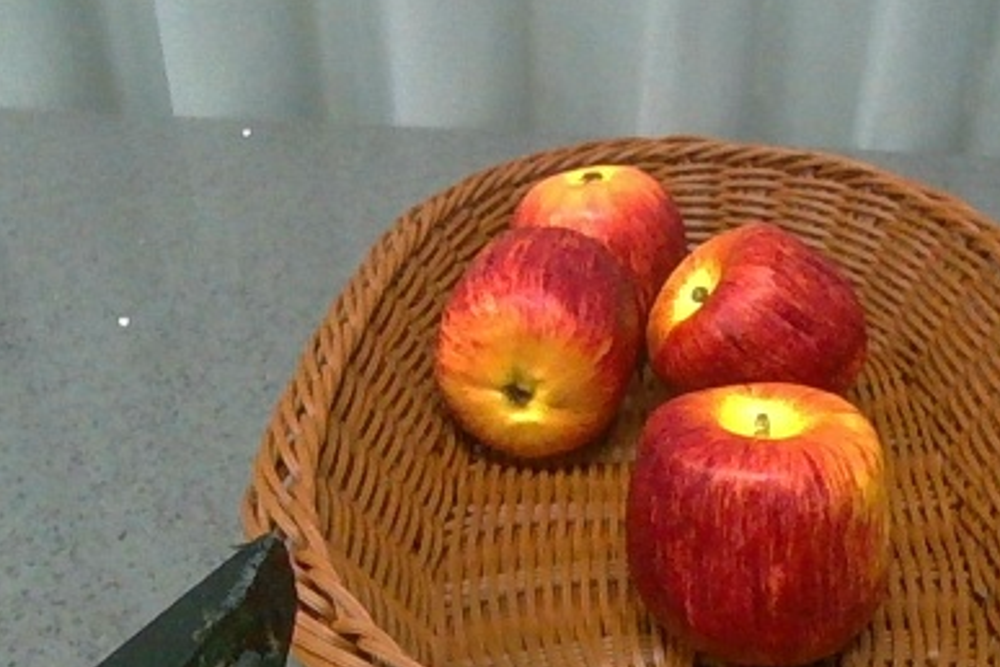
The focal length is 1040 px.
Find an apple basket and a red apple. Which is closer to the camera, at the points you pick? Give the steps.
Apple basket: pixel (471, 619), depth ≈ 27.6 cm
Red apple: pixel (541, 327), depth ≈ 30.9 cm
Depths: 27.6 < 30.9
Answer: apple basket
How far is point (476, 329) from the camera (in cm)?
31.4
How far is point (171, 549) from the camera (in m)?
0.316
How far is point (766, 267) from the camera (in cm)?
32.1
